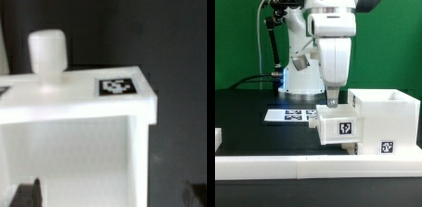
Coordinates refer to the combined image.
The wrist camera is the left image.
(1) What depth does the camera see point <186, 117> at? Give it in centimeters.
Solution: 18.0
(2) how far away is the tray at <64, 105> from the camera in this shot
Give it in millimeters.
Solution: 82
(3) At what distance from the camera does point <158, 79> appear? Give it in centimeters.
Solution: 17.1
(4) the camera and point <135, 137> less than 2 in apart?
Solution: No
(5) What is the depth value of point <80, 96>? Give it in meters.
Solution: 0.088
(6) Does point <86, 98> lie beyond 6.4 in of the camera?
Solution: No
